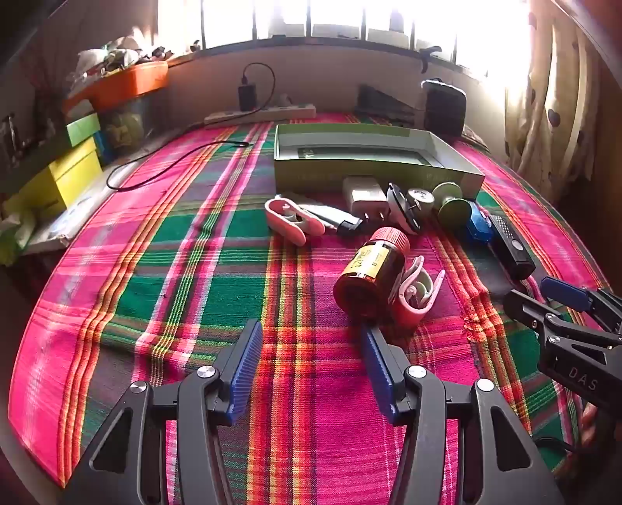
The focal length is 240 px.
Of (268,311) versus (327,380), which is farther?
(268,311)

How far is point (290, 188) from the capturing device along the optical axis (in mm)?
217

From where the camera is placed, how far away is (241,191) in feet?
0.751

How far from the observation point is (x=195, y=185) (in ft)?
0.810

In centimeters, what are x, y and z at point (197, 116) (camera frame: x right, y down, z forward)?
(-31.4, -41.1, 51.9)

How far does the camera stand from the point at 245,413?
94 mm

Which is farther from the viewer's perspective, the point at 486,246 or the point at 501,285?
the point at 486,246

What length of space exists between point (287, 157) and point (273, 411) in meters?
0.280

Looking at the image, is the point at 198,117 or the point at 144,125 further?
the point at 198,117

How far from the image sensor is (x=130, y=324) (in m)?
0.123

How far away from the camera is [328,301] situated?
141 mm

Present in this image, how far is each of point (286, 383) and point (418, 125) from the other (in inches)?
20.75

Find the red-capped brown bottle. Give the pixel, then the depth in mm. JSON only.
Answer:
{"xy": [371, 267], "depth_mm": 116}

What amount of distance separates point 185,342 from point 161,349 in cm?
1.6

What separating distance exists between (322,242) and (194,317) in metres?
0.103

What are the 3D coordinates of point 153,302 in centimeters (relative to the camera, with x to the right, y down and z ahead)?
(-10.8, 2.6, 13.8)

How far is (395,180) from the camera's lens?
217mm

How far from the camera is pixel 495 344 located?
11.4cm
